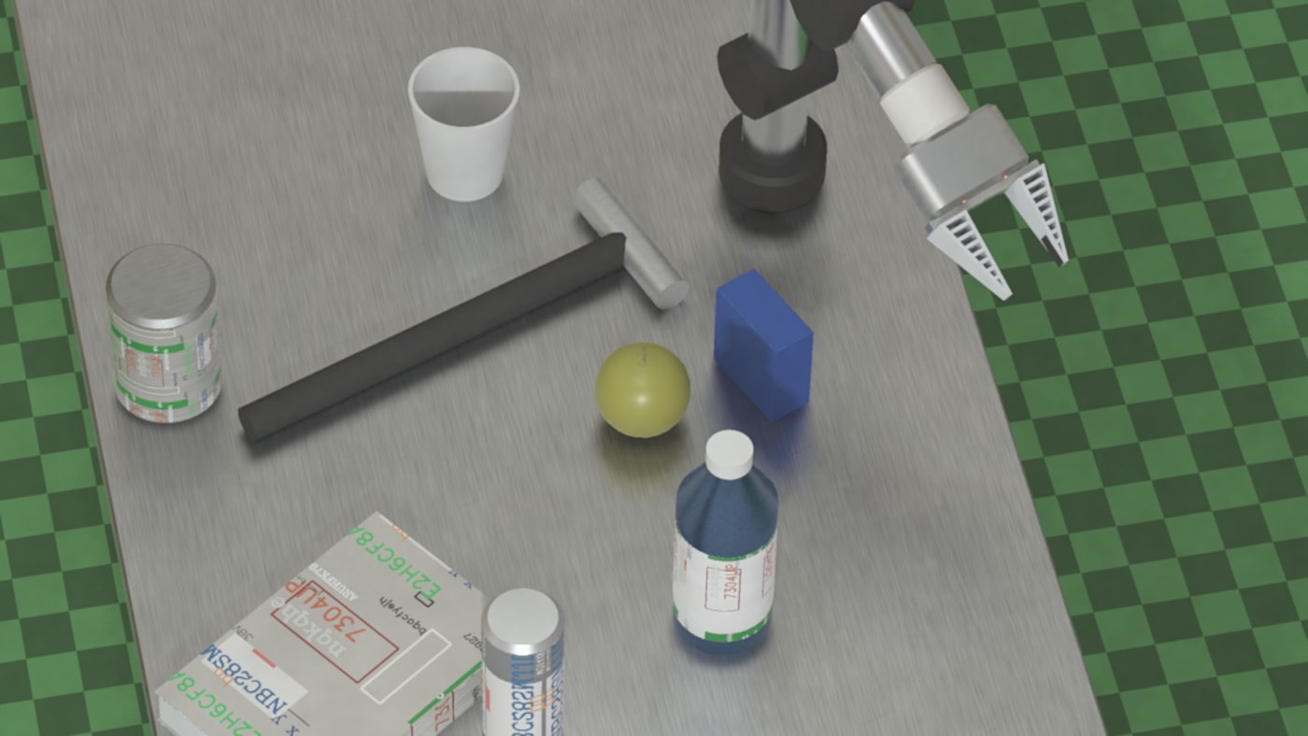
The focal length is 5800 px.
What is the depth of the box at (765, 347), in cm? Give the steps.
True size ≈ 9.6 cm
Edges: (716, 293), (809, 395)
Size in pixels = √((809 − 716)² + (395 − 293)²) = 138 px
Depth = focal length × true size / size in pixels = 5800 × 9.6 / 138 = 403.5 cm
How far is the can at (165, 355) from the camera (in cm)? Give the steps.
True size ≈ 12.6 cm
Edges: (158, 244), (170, 422)
Size in pixels = √((170 − 158)² + (422 − 244)²) = 178 px
Depth = focal length × true size / size in pixels = 5800 × 12.6 / 178 = 410.6 cm
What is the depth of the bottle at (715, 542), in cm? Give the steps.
True size ≈ 6.5 cm
Edges: (675, 541), (776, 545)
Size in pixels = √((776 − 675)² + (545 − 541)²) = 101 px
Depth = focal length × true size / size in pixels = 5800 × 6.5 / 101 = 373.3 cm
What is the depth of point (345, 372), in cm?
395.0
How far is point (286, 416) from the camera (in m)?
3.934
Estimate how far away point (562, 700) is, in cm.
375.0
